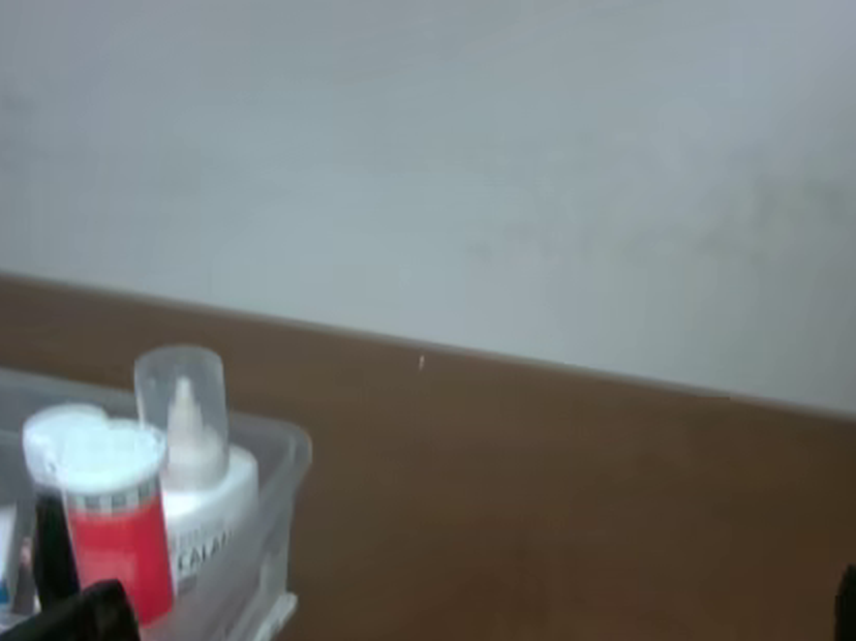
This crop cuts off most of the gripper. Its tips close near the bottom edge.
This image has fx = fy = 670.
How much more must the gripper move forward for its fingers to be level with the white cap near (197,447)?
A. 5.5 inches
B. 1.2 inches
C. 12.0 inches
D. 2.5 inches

A

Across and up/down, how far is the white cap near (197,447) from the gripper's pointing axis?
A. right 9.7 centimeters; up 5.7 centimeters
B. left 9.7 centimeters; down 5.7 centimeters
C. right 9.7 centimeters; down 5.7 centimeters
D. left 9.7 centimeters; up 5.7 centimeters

B

